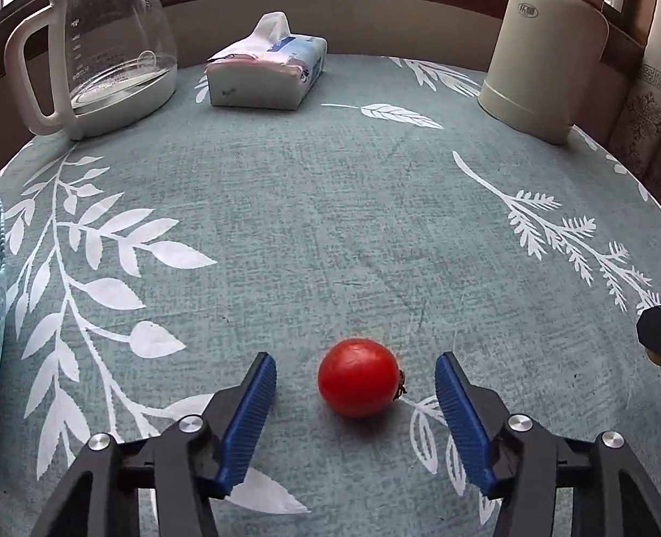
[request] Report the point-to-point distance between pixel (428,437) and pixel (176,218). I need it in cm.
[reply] approximately 17.5 centimetres
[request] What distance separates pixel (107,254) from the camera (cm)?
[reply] approximately 16.3 centimetres
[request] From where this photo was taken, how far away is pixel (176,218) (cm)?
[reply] approximately 18.2 centimetres
